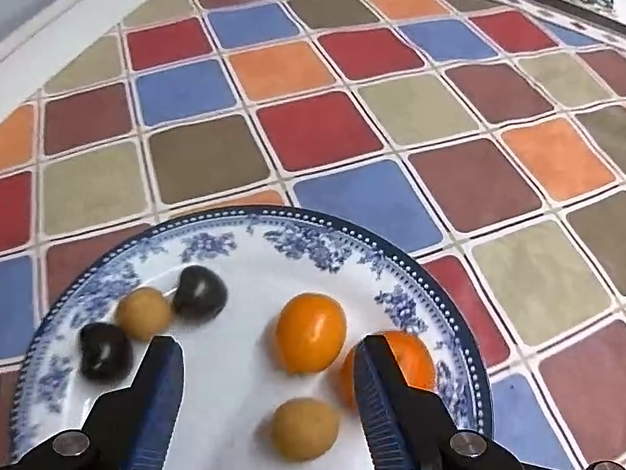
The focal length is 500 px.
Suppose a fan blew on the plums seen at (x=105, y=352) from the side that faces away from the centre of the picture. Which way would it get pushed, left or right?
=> right
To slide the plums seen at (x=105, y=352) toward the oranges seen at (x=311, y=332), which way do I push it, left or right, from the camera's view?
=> right
